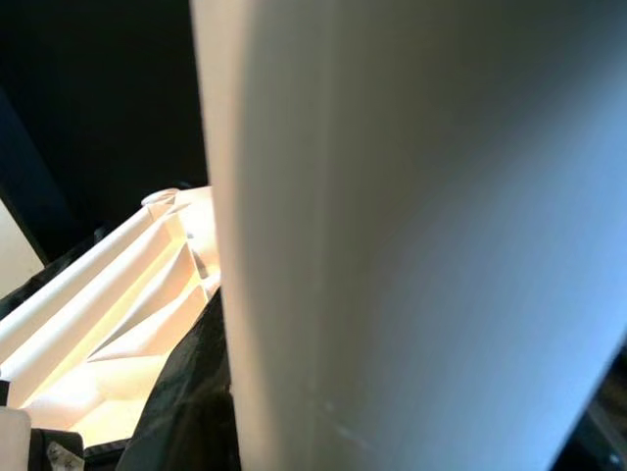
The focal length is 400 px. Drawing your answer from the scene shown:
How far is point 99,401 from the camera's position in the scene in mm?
253

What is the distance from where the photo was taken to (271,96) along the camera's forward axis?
4.6 centimetres

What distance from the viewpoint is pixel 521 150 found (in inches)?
1.87

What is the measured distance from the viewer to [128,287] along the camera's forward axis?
1.240 feet

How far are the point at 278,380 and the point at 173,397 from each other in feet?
0.056

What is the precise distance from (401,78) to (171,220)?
18.91 inches

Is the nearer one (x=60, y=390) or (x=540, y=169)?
(x=540, y=169)

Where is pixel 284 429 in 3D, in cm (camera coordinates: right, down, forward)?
(-0.5, 3.2, 6.4)

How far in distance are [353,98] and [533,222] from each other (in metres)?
0.028

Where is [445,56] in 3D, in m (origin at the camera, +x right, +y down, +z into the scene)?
(0.015, -0.020, 0.044)

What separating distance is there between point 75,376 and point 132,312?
0.228ft

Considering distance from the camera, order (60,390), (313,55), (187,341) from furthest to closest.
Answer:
(60,390)
(187,341)
(313,55)

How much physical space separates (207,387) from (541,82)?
0.064 meters

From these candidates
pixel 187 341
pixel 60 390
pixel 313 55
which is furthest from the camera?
pixel 60 390

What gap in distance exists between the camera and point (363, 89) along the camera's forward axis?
46 mm

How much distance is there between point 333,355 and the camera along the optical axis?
57 millimetres

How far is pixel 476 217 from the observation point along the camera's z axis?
50mm

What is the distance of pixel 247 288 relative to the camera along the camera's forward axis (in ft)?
0.202

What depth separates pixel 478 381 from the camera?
0.191 ft

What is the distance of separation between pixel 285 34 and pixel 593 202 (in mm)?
43

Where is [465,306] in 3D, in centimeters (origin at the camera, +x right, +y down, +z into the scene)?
(2.1, 1.0, 5.4)
